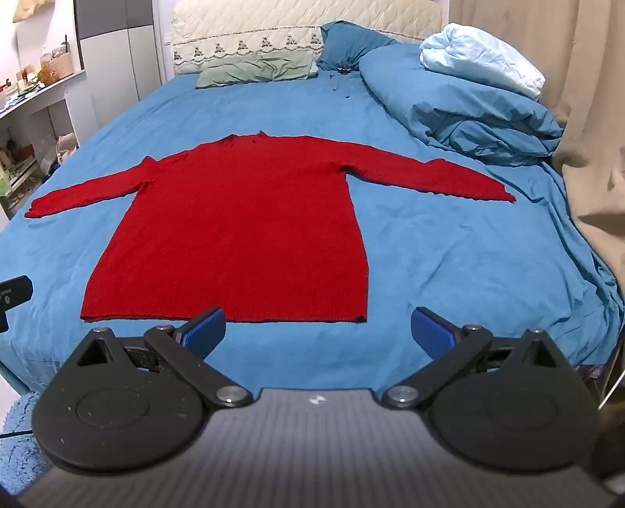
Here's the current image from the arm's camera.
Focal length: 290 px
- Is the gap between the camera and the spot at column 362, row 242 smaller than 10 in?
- no
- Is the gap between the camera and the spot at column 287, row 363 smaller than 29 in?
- yes
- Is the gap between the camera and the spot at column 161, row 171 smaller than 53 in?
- yes
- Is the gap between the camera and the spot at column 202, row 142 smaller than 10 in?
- no
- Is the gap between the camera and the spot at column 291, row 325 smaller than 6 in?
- no
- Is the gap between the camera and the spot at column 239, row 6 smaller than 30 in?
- no
